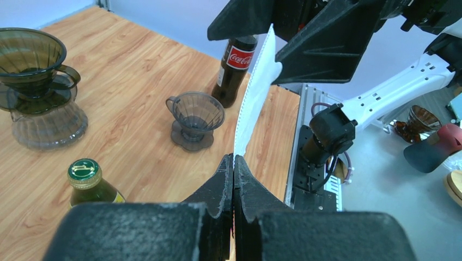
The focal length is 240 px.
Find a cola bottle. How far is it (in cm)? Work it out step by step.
Location: (239, 50)
Edge pixels: (220, 64), (245, 73)
Size in pixels = √((245 − 220)² + (73 − 64)²) = 27 px
Real size ≈ 5.8 cm
Distance from the camera = focal length × real size ÷ size in pixels = 240 × 5.8 ÷ 27 = 51.6 cm
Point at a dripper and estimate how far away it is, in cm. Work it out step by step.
Location: (196, 109)
Edge pixels: (192, 91), (201, 149)
Size in pixels = √((201 − 192)² + (149 − 91)²) = 59 px
Real size ≈ 12.1 cm
Distance from the camera = focal length × real size ÷ size in pixels = 240 × 12.1 ÷ 59 = 49.2 cm
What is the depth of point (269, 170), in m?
0.522
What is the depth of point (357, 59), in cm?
18.3
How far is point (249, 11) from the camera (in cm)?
23.8
